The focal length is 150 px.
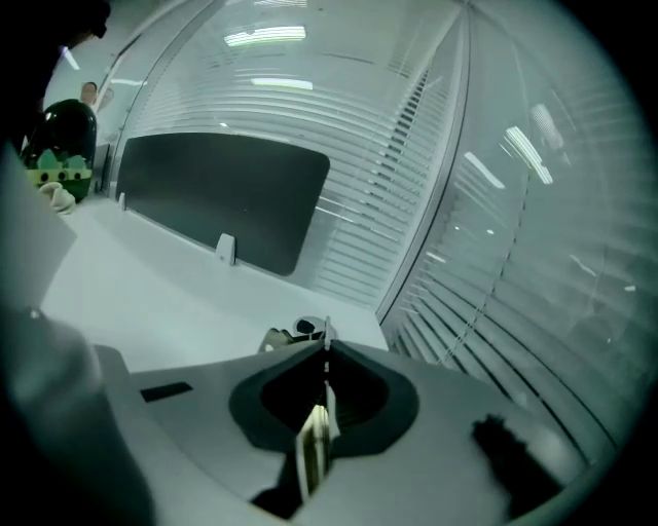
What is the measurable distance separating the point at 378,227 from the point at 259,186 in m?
0.24

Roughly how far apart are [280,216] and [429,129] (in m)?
0.35

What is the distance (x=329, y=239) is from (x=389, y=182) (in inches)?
6.51

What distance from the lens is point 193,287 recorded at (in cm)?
20.9

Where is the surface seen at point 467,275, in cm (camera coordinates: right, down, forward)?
(19.6, 2.2, 17.8)

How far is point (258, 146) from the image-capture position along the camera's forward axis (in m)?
0.23

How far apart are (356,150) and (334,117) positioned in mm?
84

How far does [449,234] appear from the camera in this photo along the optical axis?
23.4 cm

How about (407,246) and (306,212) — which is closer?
(306,212)

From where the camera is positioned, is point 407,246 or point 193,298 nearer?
point 193,298

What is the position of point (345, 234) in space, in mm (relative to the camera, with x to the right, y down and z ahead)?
(32, -51, 306)

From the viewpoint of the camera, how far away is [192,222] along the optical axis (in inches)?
10.73

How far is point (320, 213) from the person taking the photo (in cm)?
29.8

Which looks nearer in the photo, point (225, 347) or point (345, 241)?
point (225, 347)

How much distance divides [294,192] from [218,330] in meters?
0.24

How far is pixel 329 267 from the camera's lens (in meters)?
0.32

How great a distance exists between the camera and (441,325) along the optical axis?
19.4 cm

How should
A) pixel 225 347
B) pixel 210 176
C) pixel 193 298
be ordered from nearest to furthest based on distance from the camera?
pixel 225 347 < pixel 193 298 < pixel 210 176

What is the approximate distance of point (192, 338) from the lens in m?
0.14

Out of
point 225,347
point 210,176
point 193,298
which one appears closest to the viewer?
point 225,347

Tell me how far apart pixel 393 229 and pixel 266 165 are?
0.27m

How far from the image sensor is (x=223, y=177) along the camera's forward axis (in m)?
0.24

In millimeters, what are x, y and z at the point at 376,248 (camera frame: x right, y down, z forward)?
(96, -25, 309)
